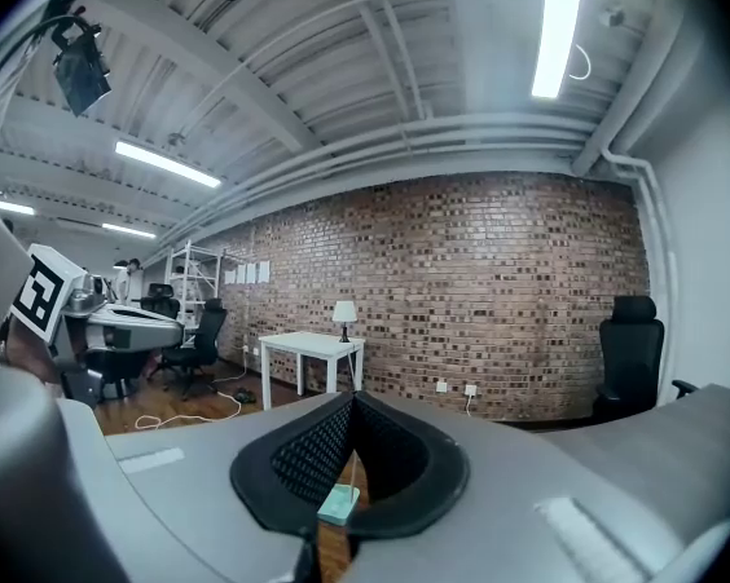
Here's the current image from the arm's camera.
Could you check which is nearer to the camera, the surface at [189, 265] or the surface at [302, 250]?
Answer:
That would be the surface at [302, 250].
Estimate the distance from the camera to the surface at [221, 340].
Answer:
Roughly 281 cm from the viewpoint.
Is the surface at [489, 379] nearer the camera than the surface at [232, 252] is?
Answer:
Yep
Estimate how far from the lens the surface at [219, 191] is.
Answer:
Roughly 276 cm.
Quick one: depth of the surface at [388, 385]?
Answer:
Close to 174 cm.
